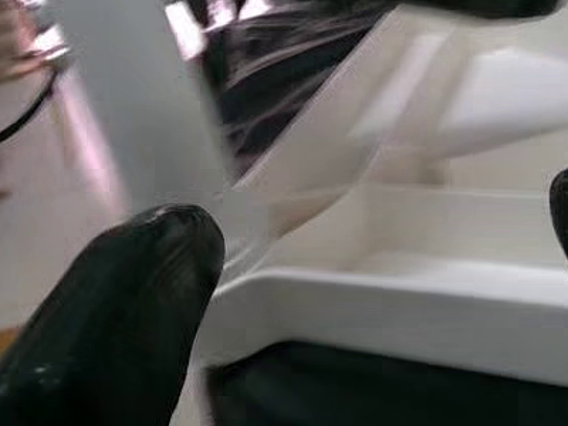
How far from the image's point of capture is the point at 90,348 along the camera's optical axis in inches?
2.55

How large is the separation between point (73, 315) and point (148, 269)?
0.51 inches

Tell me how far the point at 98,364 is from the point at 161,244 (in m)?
0.02

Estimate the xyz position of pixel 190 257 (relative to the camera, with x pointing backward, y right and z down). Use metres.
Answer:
(-0.091, -0.014, 0.007)

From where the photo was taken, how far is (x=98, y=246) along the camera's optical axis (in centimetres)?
8.0

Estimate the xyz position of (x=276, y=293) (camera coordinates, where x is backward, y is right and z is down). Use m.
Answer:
(-0.181, -0.002, 0.025)

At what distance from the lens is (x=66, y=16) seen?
15.4cm

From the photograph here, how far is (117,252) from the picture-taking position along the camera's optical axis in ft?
0.26

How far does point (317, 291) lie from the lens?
0.576ft

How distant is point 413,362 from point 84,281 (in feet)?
0.41

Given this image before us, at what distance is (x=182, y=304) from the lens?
87 mm

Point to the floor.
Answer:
(31,215)

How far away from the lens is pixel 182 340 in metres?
0.09

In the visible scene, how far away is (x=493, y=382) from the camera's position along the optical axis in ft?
0.53

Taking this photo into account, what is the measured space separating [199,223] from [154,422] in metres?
0.03
